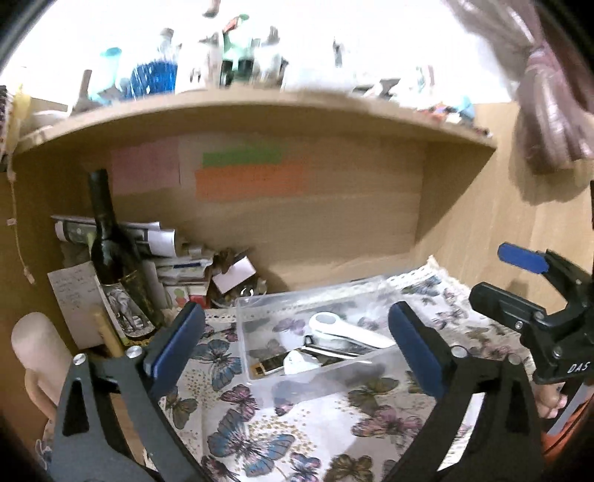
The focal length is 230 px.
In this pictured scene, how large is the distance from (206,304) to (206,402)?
16.2cm

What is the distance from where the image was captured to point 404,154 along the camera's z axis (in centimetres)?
46.0

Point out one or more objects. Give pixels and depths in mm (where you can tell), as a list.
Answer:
- white plug adapter [299, 362]: 255 mm
- butterfly cloth [256, 437]
- wine bottle [111, 267]: 200 mm
- white magnifier [345, 329]: 319 mm
- clear plastic box [316, 356]

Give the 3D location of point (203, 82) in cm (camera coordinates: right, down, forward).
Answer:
(-9.4, -15.7, 17.3)

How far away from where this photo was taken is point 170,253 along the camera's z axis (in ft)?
0.964

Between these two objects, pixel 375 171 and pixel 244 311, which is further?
pixel 375 171

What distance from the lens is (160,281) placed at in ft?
0.933

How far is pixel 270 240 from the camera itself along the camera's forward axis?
44.7 centimetres

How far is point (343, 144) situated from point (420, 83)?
24.5 cm

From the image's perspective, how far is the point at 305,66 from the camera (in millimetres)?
154

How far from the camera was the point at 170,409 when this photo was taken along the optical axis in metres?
0.192

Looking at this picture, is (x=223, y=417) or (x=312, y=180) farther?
(x=312, y=180)

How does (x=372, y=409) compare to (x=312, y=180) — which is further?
(x=312, y=180)

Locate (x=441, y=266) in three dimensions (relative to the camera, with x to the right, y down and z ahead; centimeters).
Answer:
(34.4, 6.4, 46.2)

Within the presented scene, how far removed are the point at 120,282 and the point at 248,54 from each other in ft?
1.139

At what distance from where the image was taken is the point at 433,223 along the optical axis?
48.1 cm

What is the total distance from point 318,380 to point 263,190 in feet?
1.069

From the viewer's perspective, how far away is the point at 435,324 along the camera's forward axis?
34.5 cm
